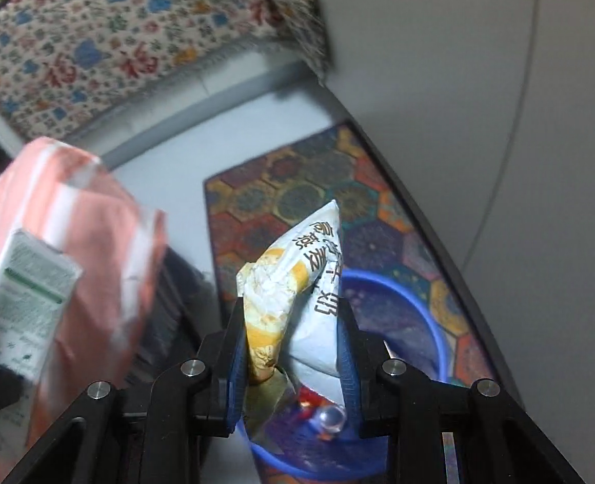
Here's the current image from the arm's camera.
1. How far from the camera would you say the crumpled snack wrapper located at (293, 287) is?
10.6 cm
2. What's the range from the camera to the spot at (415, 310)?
34.3 cm
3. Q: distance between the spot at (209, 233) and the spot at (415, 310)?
56.1 cm
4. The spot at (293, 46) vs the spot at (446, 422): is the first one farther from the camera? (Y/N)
Y
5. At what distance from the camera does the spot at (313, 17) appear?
52.7 cm
